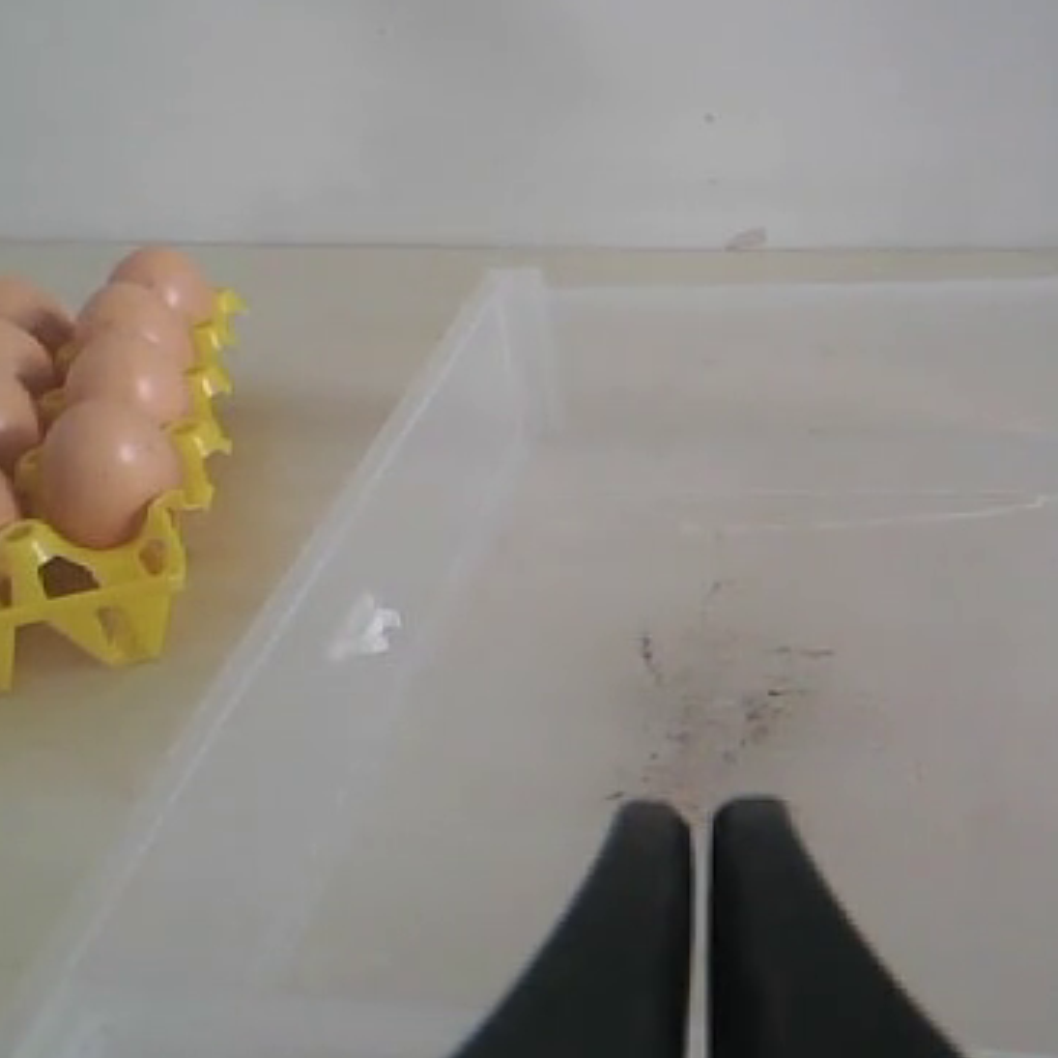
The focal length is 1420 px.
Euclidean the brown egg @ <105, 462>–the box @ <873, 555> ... 10.0 inches
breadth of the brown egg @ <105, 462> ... 1.8 inches
